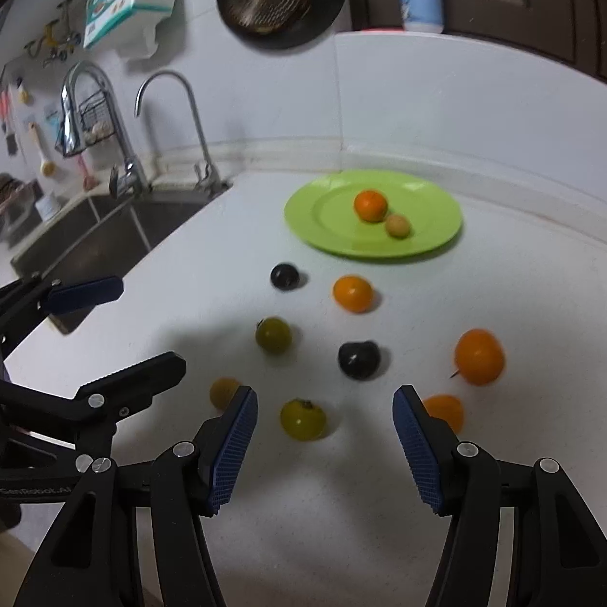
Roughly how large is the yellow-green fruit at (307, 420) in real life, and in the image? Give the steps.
Physical size ≈ 3.1 cm
Endpoints: (279, 420), (328, 420)
Apparent size = 328 - 279 = 49 px
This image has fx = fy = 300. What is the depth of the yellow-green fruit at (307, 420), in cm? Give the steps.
Depth = focal length * physical size / apparent size = 300 * 3.1 / 49 = 19.0 cm
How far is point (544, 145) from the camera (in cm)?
28.7
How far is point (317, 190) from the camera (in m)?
0.397
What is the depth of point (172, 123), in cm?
52.3
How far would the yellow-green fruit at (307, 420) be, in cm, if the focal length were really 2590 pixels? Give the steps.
Depth = focal length * physical size / apparent size = 2590 * 3.1 / 49 = 163.9 cm
